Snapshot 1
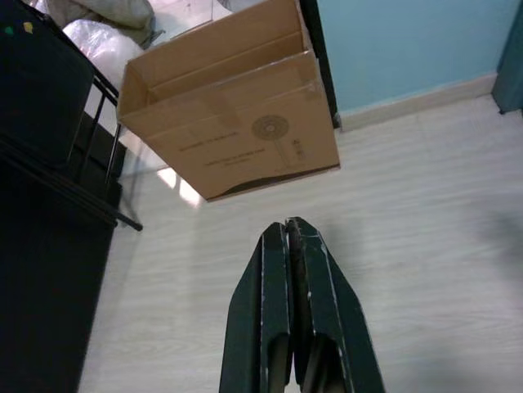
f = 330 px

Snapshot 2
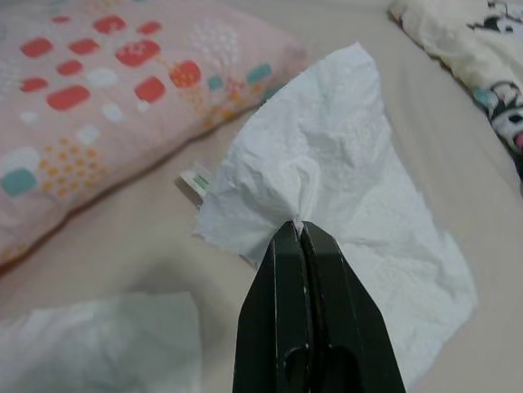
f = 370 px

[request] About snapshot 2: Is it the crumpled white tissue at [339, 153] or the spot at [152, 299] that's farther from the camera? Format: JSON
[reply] {"value": "spot at [152, 299]"}
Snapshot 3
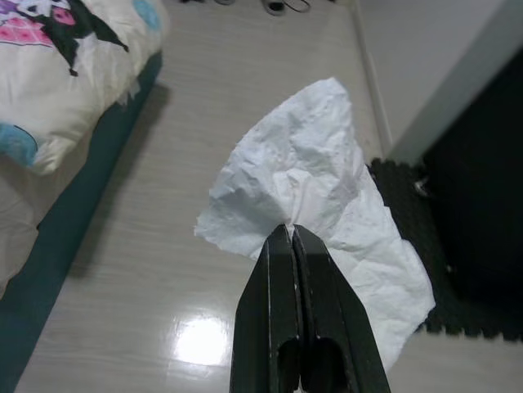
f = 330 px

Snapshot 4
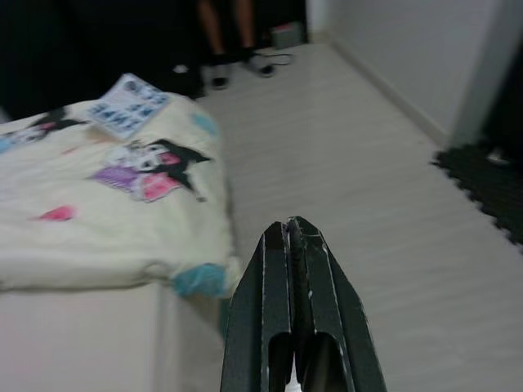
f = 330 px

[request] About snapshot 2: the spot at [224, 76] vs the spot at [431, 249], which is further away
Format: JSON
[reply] {"value": "spot at [224, 76]"}
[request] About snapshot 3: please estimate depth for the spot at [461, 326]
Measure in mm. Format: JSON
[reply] {"value_mm": 896}
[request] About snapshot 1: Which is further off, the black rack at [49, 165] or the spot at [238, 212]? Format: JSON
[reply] {"value": "spot at [238, 212]"}
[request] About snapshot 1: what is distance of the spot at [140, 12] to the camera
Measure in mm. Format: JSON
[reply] {"value_mm": 1451}
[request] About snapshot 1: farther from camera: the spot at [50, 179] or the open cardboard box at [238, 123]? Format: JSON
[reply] {"value": "spot at [50, 179]"}
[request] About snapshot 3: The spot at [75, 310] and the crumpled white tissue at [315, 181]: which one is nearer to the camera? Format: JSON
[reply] {"value": "crumpled white tissue at [315, 181]"}
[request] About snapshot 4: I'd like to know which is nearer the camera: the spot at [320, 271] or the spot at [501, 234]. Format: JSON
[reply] {"value": "spot at [320, 271]"}
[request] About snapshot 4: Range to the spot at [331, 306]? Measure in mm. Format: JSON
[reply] {"value_mm": 72}
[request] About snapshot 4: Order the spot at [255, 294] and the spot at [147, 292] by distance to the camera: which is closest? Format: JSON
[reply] {"value": "spot at [255, 294]"}
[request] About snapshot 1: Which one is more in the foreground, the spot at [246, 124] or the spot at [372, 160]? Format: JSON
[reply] {"value": "spot at [246, 124]"}
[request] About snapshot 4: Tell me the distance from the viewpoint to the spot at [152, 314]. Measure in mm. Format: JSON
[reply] {"value_mm": 509}
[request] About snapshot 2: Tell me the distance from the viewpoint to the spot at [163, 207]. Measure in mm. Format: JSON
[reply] {"value_mm": 419}
